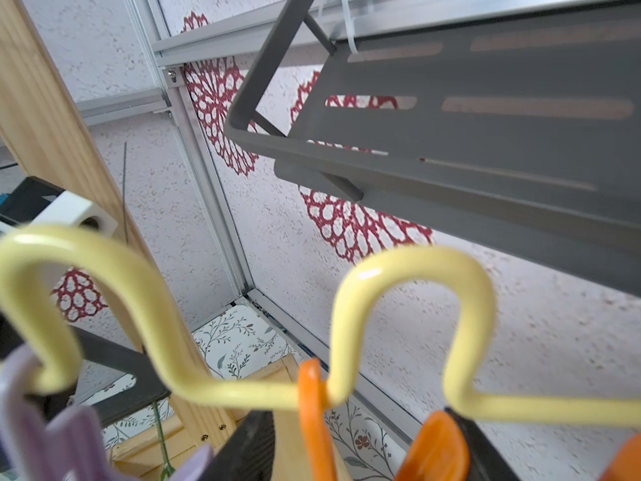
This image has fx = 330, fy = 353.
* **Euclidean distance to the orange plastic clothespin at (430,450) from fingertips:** 2.1 centimeters.
